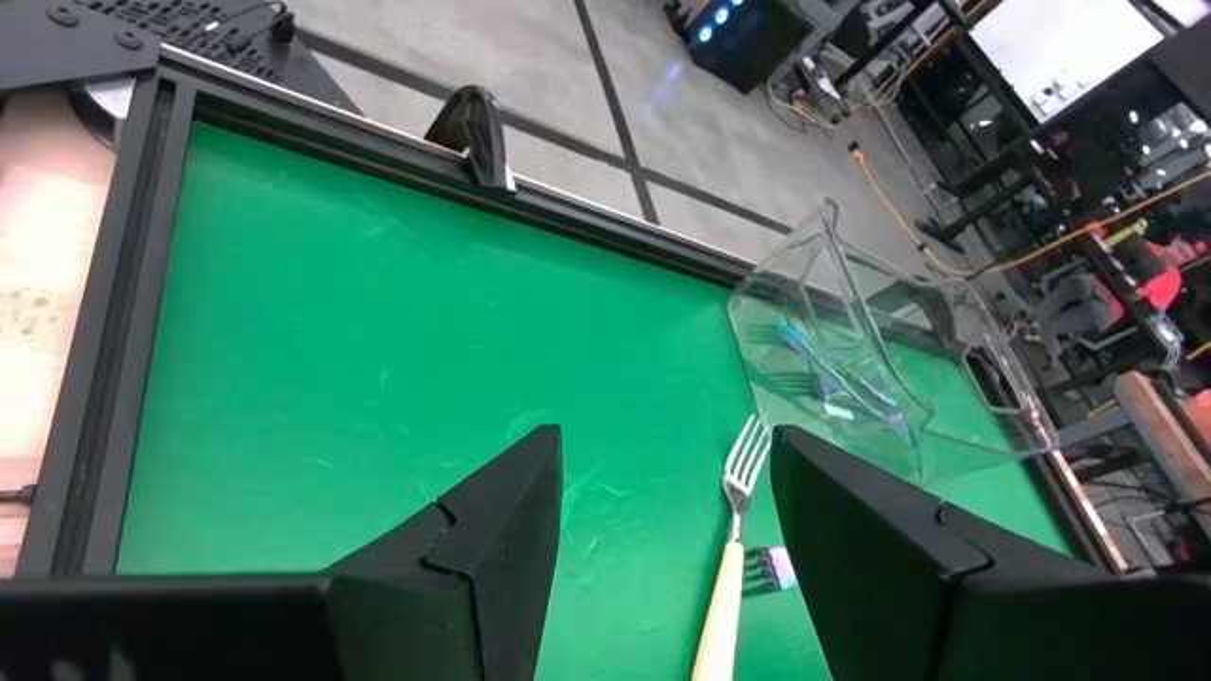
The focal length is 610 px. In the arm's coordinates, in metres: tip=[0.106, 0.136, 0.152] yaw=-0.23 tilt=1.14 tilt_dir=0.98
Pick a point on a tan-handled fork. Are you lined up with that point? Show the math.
Tan-handled fork: pixel (716, 644)
Spot straight below the gripper: (364, 629)
Gap right in the image ~ 0.163 m
Gap up in the image ~ 0.016 m (as if seen from straight overhead; perspective puts the point's pixel below the landing spot)
Image right, in the arm's axes = (cos(yaw), sin(yaw)) = (cos(-0.23), sin(-0.23)) = (0.974, -0.228)
Image up, in the arm's axes = (-sin(yaw), cos(yaw)) = (0.228, 0.974)
Move = gap right * image right + gap up * image up = 0.163 * (0.974, -0.228) + 0.016 * (0.228, 0.974) = (0.162, -0.022) m
Goal = tip + move = (0.106, 0.136) + (0.162, -0.022) = (0.268, 0.114) m
Distance to move = sqrt(0.162**2 + (-0.022)**2) = 0.163 m
Lined up (within 0.02 m)? 0.163 >= 0.02, so no
